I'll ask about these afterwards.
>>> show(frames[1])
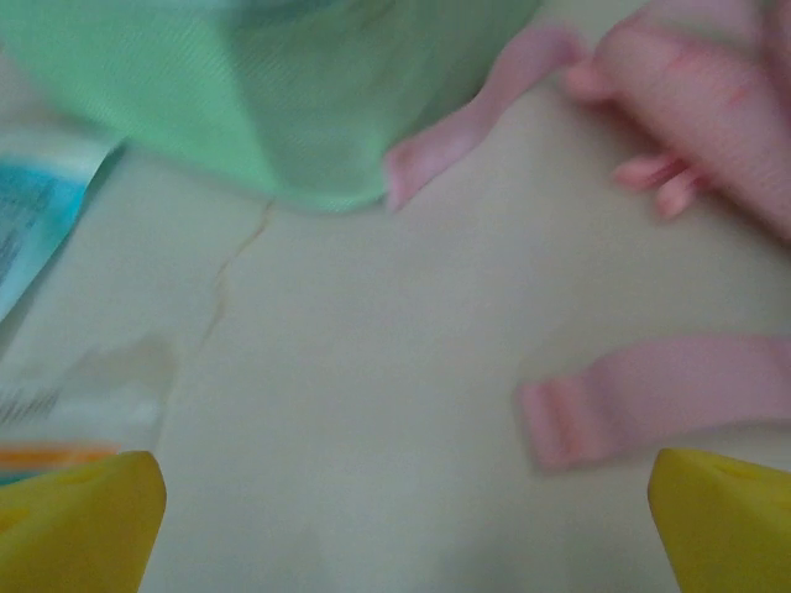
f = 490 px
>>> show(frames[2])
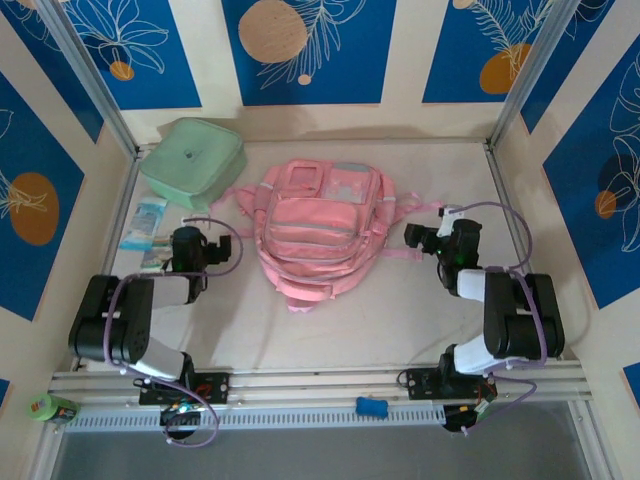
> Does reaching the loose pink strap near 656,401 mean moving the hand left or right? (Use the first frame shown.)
Right.
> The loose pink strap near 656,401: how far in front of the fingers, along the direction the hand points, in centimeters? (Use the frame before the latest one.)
3.9 centimeters.
